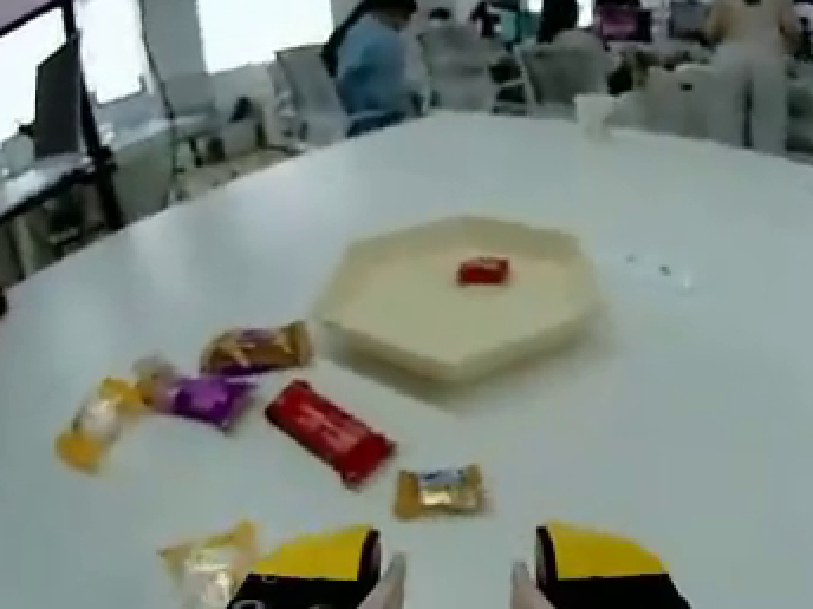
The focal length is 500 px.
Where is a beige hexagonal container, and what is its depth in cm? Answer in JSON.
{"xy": [395, 308], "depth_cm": 38.4}
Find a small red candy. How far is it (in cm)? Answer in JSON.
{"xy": [301, 414], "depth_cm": 27.1}
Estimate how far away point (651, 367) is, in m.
0.308
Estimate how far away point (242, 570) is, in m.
0.181
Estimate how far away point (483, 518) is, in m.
0.220
